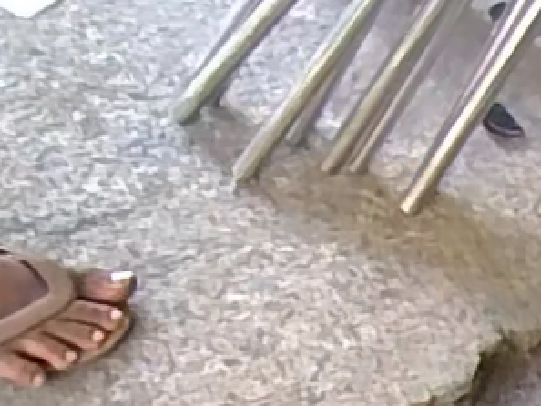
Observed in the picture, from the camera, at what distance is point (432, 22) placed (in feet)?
2.678

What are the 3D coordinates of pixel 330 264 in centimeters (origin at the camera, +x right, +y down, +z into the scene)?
(5.0, 5.2, 85.8)

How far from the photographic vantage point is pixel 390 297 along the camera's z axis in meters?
0.832

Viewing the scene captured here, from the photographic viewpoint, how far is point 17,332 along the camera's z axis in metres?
0.757

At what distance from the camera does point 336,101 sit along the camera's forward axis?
3.248ft

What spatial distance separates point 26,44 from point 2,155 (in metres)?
0.162

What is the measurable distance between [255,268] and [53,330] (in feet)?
0.571

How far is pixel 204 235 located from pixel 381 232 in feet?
0.496

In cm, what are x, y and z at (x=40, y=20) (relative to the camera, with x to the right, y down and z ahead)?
(-22.6, -18.2, 108.3)

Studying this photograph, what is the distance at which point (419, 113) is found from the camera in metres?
0.994

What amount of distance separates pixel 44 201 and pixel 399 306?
318 millimetres

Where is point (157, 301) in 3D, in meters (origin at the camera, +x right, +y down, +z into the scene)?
(-0.088, 0.078, 0.831)

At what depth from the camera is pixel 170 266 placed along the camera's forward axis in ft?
2.819

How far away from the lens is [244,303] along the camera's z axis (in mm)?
830

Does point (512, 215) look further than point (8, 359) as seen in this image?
Yes

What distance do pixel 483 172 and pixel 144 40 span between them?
37.0cm

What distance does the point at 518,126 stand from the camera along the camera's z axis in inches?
38.86

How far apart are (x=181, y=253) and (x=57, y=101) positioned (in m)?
0.229

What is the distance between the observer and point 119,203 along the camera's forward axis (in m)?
0.911
